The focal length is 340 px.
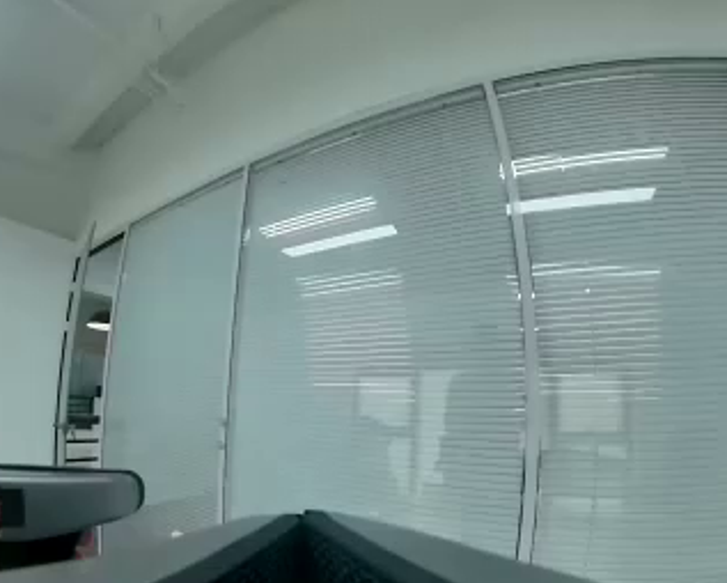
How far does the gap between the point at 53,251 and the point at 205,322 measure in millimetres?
1799

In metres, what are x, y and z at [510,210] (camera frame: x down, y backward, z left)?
(-0.251, -1.032, -0.441)

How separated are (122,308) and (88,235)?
34.88 inches

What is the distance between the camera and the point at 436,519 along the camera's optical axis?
0.848 metres

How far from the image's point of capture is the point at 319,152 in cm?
144.4

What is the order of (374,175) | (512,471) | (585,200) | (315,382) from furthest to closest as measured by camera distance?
(374,175) → (315,382) → (585,200) → (512,471)

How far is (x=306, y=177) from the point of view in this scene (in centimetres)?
143.2

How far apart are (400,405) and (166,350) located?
1.171 metres

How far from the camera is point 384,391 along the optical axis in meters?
1.033

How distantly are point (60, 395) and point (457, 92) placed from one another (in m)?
2.923

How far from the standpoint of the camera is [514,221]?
1.009 metres

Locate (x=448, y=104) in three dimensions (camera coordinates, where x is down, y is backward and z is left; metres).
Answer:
(-0.690, -1.237, -0.319)

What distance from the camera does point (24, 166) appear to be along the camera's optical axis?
213.9 cm

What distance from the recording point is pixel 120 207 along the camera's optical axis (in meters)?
2.158

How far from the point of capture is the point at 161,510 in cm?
121.6

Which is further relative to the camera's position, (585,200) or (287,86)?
(287,86)

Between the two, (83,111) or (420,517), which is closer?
(420,517)

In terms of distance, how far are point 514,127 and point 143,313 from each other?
6.204 ft

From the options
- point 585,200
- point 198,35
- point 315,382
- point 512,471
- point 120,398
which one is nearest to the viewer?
point 512,471

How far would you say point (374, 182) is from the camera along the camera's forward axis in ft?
4.194

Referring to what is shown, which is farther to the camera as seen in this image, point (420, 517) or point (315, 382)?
point (315, 382)

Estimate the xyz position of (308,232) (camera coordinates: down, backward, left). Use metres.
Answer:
(-0.229, -1.336, 0.209)

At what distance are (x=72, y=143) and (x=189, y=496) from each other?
3169 mm
